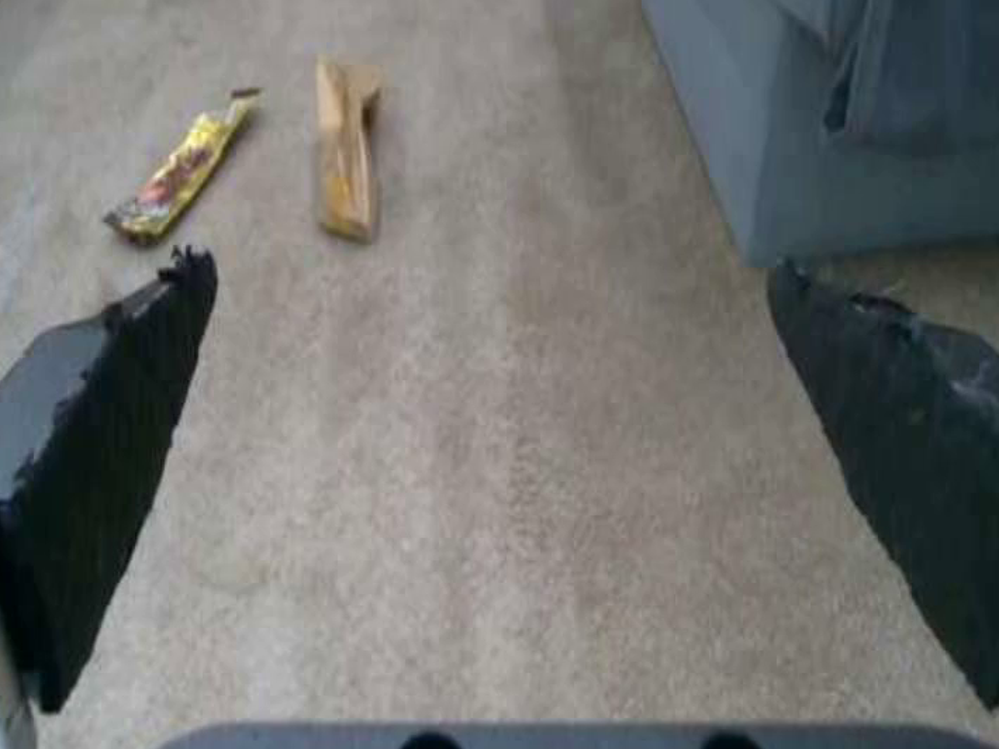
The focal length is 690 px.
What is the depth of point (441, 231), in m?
0.655
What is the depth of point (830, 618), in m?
0.395
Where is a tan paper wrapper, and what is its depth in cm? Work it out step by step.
Position in the image: (348, 90)
Endpoints: (349, 66), (349, 238)
Apparent span = 238 - 66 = 172 px
Physical span ≈ 17.2 cm
Distance from the camera = focal length × physical span / apparent span = 690 × 17.2 / 172 = 69.0 cm
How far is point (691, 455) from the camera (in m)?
0.472
